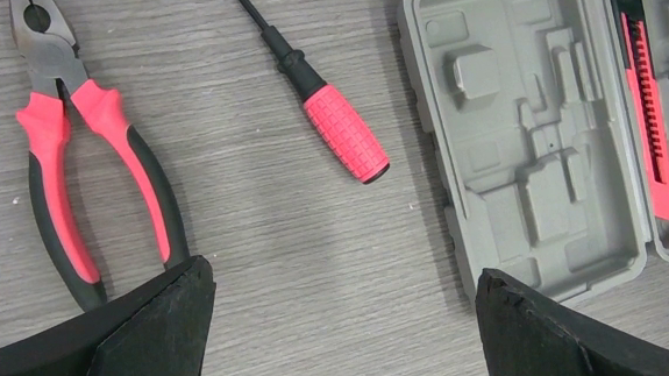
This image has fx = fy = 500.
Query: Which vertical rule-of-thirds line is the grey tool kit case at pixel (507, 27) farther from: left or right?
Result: Left
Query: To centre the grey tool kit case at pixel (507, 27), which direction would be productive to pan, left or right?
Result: Right
